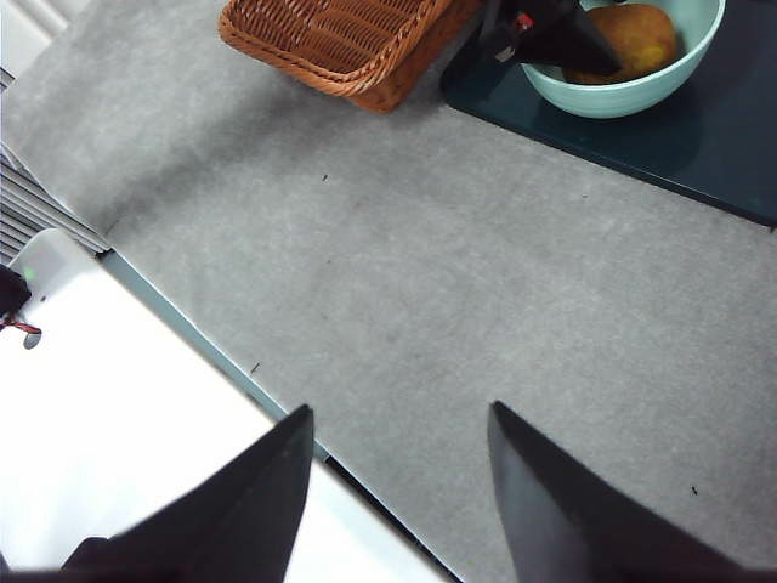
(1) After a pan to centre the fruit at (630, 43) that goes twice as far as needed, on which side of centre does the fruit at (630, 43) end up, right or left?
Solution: Left
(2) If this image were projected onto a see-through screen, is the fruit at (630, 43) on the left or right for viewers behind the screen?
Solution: Left
